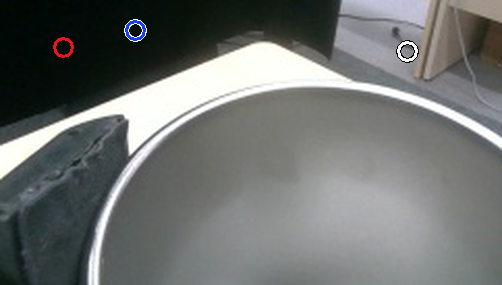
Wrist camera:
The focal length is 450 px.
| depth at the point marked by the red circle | 1.0 m. |
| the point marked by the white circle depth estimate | 2.0 m. |
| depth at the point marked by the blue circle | 1.1 m. |
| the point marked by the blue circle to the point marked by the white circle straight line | 1.3 m. |
